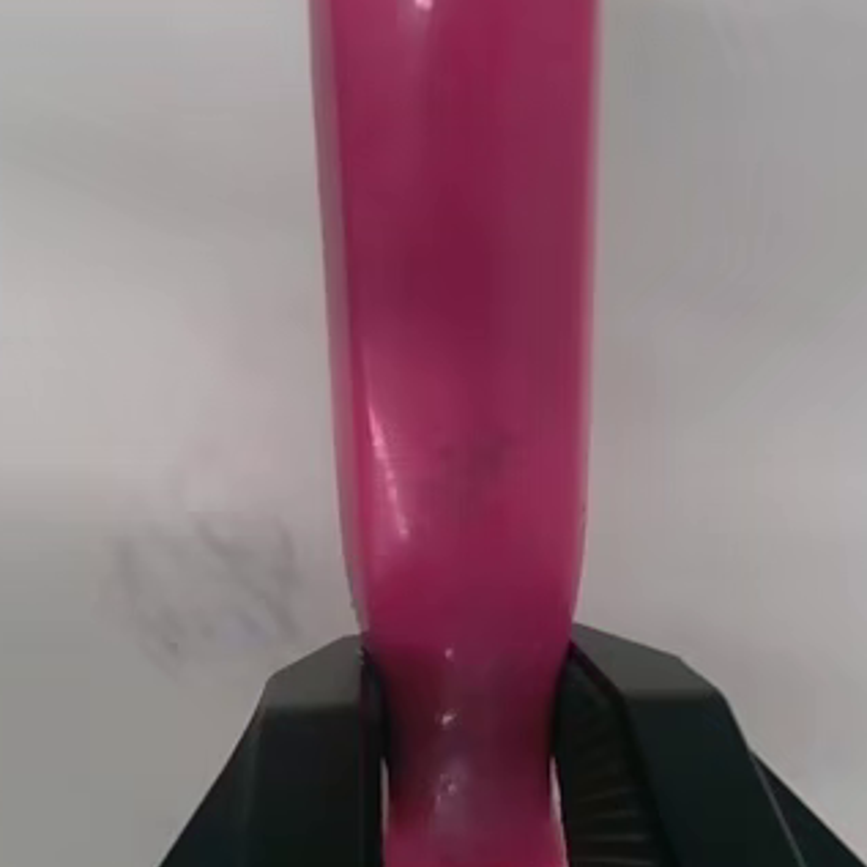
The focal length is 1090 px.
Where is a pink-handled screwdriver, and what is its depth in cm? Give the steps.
Pixel: (447, 392)
Opposite edges: (345, 555), (581, 555)
Apparent size = 581 - 345 = 236 px
Real size ≈ 1.9 cm
Distance = focal length * real size / apparent size = 1090 * 1.9 / 236 = 8.8 cm
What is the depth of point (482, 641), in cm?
8.7
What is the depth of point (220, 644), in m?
0.136
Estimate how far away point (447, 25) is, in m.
0.074
